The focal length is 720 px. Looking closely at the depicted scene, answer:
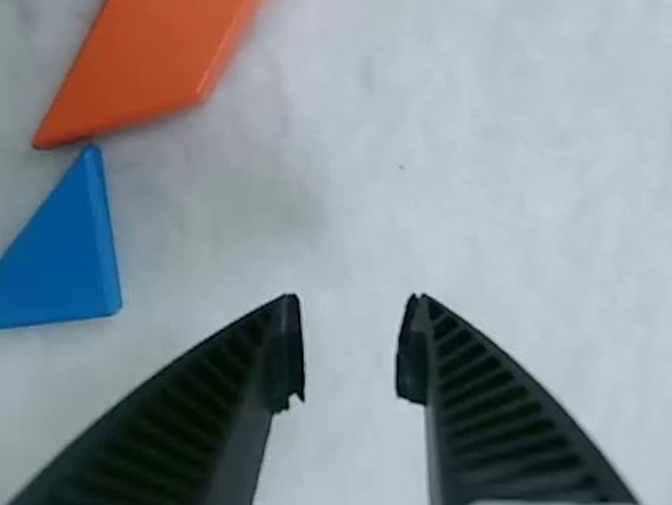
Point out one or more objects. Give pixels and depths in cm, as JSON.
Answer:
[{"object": "blue triangle", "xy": [56, 265], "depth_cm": 14.8}]

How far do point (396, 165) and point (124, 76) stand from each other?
0.060 metres

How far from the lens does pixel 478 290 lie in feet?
0.534

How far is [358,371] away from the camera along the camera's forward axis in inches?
6.46

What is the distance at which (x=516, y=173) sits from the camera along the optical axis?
0.522 ft

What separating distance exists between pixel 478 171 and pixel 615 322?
0.047 m

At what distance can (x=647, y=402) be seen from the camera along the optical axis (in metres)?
0.171

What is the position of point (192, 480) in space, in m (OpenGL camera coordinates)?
(-0.017, -0.027, -0.086)

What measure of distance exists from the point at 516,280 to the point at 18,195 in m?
0.110

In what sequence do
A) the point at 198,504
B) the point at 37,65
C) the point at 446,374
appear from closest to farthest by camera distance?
the point at 198,504, the point at 446,374, the point at 37,65

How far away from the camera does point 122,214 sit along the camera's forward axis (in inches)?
6.02

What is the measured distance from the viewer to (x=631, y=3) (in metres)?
0.155

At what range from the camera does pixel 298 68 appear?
0.493 feet

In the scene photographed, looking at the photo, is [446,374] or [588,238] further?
[588,238]

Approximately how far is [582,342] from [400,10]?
0.085m

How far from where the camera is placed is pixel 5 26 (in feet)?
0.470

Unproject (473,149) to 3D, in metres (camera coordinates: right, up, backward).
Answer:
(0.030, 0.023, -0.157)

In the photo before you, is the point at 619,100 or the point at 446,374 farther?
the point at 619,100
